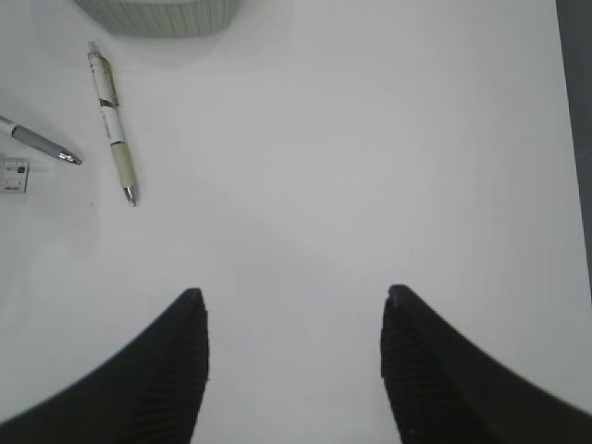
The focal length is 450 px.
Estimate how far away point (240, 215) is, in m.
0.401
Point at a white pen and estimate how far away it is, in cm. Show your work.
Position in the image: (99, 64)
Edges: (95, 43), (133, 205)
Apparent span = √((133 − 95)² + (205 − 43)²) = 166 px
Actual span ≈ 15.1 cm
Distance = focal length × actual span / apparent span = 450 × 15.1 / 166 = 40.9 cm
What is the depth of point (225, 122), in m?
0.411
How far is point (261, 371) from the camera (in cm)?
38.4
